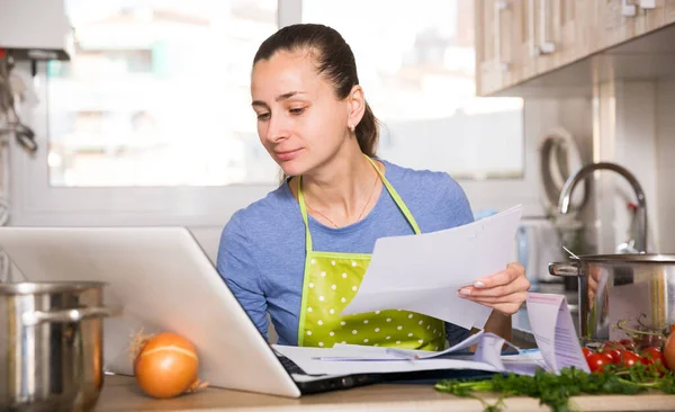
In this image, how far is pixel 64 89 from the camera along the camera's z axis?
3195 millimetres

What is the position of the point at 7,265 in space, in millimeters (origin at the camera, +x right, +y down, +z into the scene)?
(-579, 104, 1501)

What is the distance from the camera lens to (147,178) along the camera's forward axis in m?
3.22

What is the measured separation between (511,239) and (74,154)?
2.43 m

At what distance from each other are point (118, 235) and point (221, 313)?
0.45ft

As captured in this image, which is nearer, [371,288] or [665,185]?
[371,288]

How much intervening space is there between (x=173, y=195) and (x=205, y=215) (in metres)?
0.14

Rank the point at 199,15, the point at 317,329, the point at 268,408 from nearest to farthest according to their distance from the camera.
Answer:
the point at 268,408 → the point at 317,329 → the point at 199,15

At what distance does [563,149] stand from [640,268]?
2.11 m

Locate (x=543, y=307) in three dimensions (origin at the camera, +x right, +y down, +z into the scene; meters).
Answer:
(0.25, 0.12, 1.02)

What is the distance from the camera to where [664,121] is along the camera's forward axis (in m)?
2.79

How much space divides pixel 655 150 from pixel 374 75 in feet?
3.53

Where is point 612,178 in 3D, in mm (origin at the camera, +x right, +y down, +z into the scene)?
(947, -95, 2945)

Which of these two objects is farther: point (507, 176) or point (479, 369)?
point (507, 176)

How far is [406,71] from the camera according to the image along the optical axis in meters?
3.33

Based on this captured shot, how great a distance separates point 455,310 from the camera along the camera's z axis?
118 cm

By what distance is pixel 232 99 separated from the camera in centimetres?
324

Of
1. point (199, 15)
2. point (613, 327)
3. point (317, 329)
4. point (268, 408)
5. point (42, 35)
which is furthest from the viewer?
point (199, 15)

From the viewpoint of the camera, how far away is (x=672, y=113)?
8.96ft

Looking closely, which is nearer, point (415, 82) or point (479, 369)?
point (479, 369)

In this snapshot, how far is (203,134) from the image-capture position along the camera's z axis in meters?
3.24

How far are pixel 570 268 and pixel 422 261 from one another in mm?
389

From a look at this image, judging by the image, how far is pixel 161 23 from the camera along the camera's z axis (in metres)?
3.21
